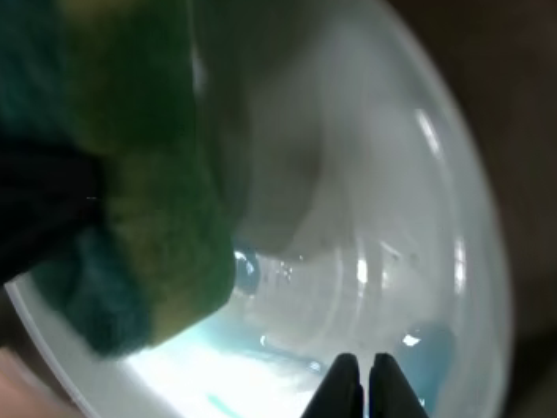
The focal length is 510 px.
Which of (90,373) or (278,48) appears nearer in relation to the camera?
(278,48)

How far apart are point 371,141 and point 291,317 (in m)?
0.06

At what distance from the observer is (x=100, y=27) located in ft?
0.31

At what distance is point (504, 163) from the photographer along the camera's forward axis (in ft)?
0.35

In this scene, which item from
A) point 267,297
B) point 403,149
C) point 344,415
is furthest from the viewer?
point 267,297

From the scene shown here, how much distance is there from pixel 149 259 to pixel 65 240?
0.056ft

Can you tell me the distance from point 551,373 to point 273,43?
0.10m

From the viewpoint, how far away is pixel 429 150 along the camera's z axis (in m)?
0.12

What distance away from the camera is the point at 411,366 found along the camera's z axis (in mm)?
134

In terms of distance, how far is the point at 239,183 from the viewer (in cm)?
14.5

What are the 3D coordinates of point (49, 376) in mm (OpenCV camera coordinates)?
(-105, 78, 263)

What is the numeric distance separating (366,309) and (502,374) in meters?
0.04

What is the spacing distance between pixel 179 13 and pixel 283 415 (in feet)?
0.40

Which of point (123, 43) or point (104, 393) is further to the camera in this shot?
point (104, 393)

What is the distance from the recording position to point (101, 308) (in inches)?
4.85

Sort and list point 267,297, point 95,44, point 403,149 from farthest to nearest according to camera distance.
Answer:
point 267,297 → point 403,149 → point 95,44

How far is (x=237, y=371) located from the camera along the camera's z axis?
0.548 feet

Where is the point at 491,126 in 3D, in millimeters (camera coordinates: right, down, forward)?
(46, -18, 105)

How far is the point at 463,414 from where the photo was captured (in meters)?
0.13

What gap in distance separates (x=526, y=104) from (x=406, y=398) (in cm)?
6.5

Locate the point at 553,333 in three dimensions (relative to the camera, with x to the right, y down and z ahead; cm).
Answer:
(6.4, 2.9, 11.1)

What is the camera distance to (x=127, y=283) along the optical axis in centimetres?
11.9

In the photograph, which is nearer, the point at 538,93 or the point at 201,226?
the point at 538,93
